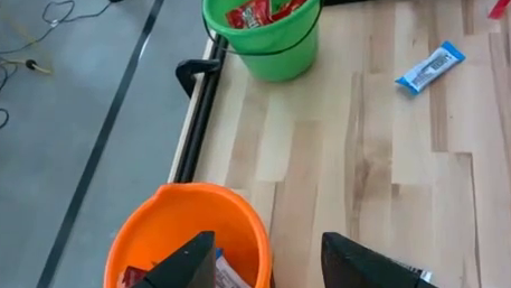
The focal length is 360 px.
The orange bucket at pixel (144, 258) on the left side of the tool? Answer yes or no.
Yes
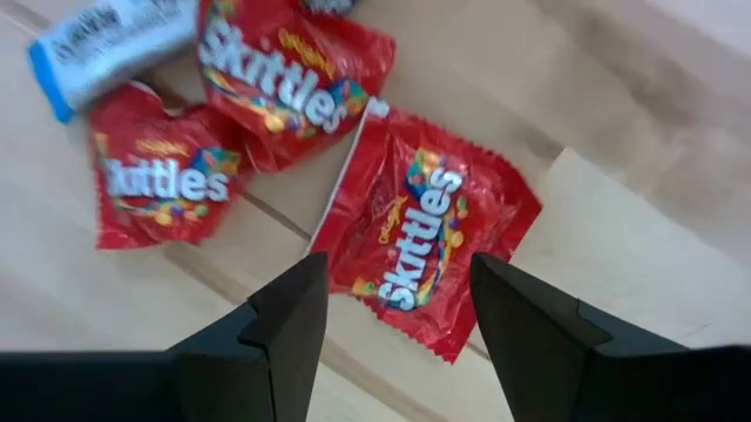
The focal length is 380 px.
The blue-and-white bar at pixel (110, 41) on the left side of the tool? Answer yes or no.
Yes
